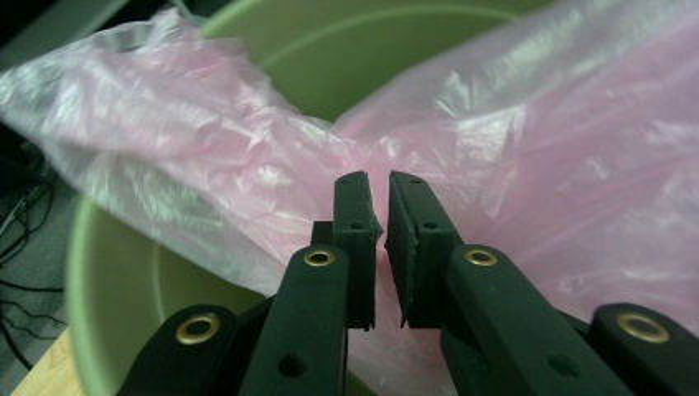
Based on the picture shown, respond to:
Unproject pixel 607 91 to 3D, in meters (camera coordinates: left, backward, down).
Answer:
(-0.096, -0.132, -0.040)

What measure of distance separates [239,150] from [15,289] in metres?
1.633

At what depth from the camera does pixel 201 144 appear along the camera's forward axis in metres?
0.133

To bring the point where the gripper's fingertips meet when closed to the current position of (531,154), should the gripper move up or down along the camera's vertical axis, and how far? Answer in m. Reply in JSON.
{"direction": "up", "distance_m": 0.024}

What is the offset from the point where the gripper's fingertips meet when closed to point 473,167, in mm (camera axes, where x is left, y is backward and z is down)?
(-35, -15, -19)

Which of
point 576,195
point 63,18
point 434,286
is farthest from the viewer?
point 63,18

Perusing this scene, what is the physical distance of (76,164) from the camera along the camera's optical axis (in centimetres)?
12.4

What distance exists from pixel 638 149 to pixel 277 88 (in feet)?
0.552

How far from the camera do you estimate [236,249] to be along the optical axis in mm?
128

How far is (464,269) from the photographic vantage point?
0.233 feet

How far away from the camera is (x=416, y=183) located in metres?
0.098

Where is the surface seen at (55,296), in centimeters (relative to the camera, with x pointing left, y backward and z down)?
(100.1, -120.6, 33.3)

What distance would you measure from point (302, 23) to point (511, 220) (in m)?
0.143

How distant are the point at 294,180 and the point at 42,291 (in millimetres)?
1550

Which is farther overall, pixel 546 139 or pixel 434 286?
pixel 546 139

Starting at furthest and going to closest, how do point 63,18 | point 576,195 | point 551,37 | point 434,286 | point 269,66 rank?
point 63,18 > point 269,66 > point 551,37 > point 576,195 > point 434,286

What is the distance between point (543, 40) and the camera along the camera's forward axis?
0.143 m

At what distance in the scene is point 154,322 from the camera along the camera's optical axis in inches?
5.08

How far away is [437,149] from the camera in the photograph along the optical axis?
0.425ft

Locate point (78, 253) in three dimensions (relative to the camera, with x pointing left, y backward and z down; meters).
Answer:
(0.093, -0.122, 0.019)

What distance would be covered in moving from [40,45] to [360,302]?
190.3 cm

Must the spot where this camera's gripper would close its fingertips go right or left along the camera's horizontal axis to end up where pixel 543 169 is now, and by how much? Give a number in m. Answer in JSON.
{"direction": "right", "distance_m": 0.060}

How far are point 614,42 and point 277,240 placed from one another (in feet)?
0.492

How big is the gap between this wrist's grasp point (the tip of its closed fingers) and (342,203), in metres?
0.026

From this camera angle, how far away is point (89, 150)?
0.124 metres

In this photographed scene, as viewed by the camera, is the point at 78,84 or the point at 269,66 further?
the point at 269,66
